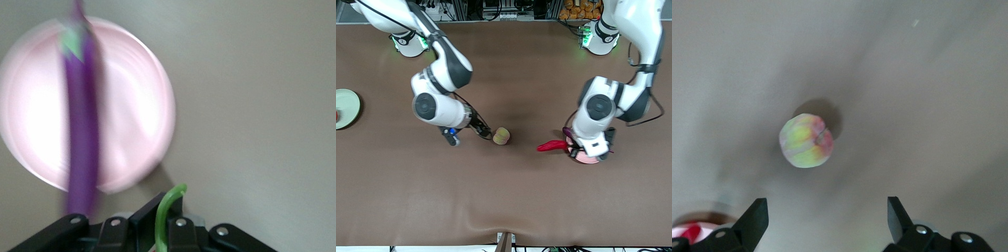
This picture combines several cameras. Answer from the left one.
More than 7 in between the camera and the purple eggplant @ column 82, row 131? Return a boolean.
true

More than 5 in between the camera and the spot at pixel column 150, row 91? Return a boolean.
true

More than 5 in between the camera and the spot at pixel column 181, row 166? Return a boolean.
true

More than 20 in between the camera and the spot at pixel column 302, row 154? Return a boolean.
false

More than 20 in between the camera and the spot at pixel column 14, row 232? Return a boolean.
false

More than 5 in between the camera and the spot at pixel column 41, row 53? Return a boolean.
true

